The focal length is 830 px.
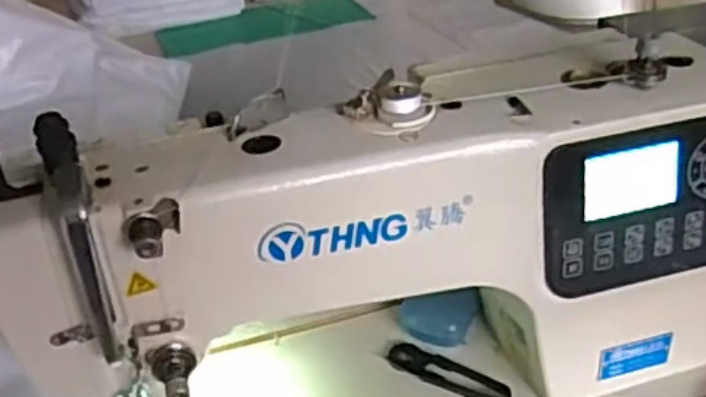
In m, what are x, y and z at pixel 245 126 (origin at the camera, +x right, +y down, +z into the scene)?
(-0.061, -0.041, 0.473)

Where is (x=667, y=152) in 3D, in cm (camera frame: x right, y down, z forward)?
(18.6, -2.7, 47.5)

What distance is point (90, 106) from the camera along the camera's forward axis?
1.393 m

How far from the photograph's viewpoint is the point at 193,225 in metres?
0.432

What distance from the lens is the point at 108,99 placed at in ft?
4.632

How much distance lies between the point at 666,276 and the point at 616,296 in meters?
0.034

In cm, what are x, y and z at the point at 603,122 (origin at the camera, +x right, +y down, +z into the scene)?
(14.3, -4.3, 46.0)

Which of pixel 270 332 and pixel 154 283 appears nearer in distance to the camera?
pixel 154 283

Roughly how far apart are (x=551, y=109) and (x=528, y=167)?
0.129 feet

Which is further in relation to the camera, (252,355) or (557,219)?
(252,355)

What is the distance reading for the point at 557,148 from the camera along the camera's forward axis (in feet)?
1.505

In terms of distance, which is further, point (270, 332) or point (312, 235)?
point (270, 332)

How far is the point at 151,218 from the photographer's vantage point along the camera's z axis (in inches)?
16.49

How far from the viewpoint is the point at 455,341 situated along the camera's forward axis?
62.9 cm

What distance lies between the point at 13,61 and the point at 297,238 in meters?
0.927

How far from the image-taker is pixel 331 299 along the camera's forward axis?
47.8 cm

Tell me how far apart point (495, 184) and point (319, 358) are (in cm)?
24.8

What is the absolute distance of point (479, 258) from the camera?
48.5cm

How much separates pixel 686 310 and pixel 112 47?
1090mm

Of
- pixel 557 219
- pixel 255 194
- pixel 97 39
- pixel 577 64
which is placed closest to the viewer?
pixel 255 194

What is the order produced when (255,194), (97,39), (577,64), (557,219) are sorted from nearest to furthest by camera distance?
1. (255,194)
2. (557,219)
3. (577,64)
4. (97,39)

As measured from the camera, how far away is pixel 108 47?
4.515 ft
